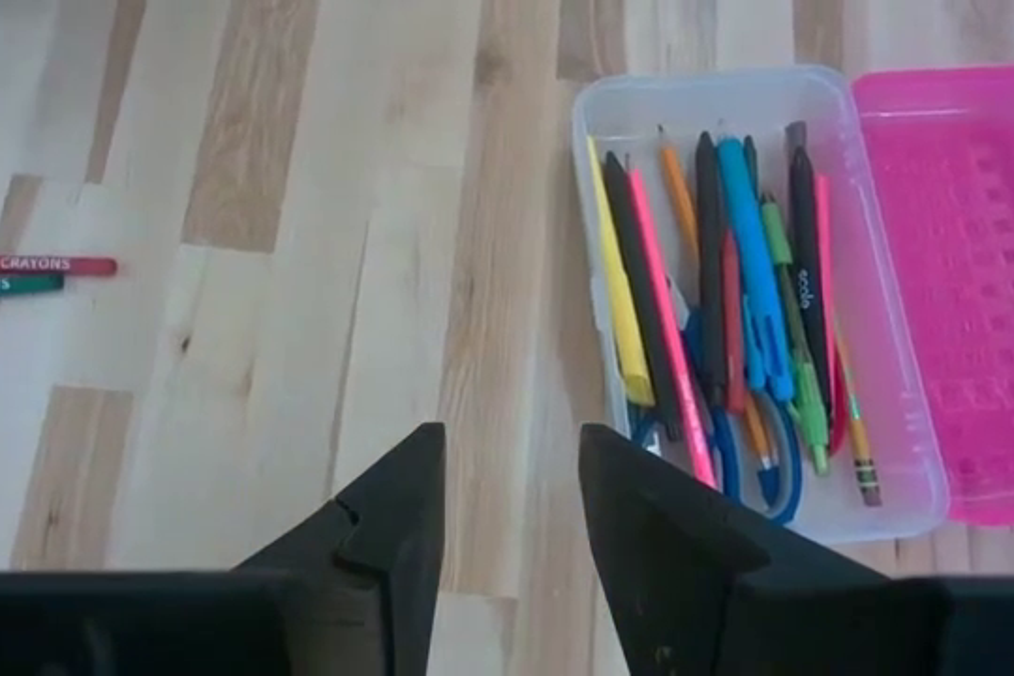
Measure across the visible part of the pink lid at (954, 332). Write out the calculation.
Real span ≈ 22.2 cm
Edges: (954, 70), (954, 517)
Span in the image = 517 - 70 = 447 px
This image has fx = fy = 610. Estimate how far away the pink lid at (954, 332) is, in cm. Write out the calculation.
Distance = focal length · real span / span in the image = 610 · 22.2 / 447 = 30.3 cm
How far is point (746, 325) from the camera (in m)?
0.272
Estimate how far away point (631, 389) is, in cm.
27.0
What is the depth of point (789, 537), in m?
0.065
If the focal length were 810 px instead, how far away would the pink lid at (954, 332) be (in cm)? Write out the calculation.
Distance = focal length · real span / span in the image = 810 · 22.2 / 447 = 40.2 cm
